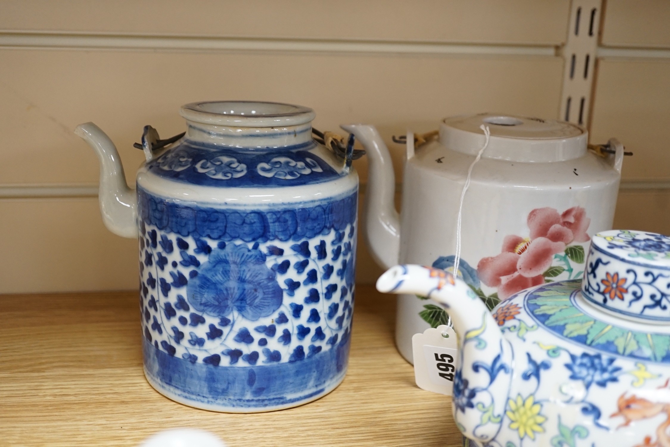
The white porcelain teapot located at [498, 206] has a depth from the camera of 0.637 metres.
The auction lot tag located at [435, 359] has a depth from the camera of 0.652 metres.
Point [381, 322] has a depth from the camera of 0.776 metres.
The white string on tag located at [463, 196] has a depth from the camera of 0.641 metres.
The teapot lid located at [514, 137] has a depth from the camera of 0.647 metres.
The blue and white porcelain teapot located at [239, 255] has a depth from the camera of 0.608 metres.
